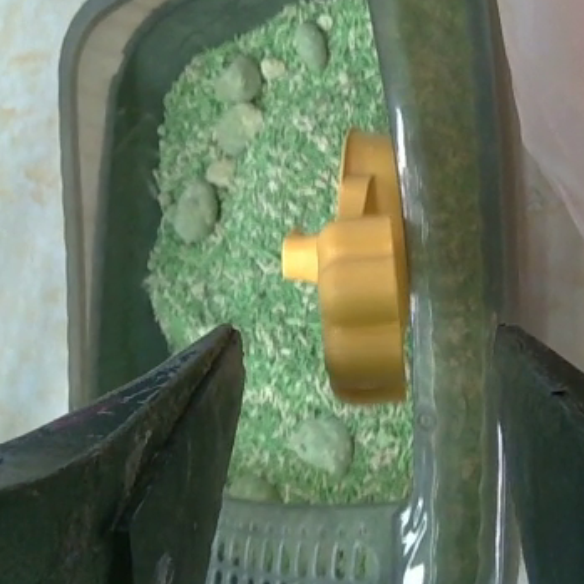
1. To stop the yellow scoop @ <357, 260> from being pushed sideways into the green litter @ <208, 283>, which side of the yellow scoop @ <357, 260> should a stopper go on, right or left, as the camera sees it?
Left.
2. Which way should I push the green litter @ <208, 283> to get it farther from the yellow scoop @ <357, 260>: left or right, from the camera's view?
Left.
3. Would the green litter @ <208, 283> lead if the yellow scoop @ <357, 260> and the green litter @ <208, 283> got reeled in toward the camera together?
No.
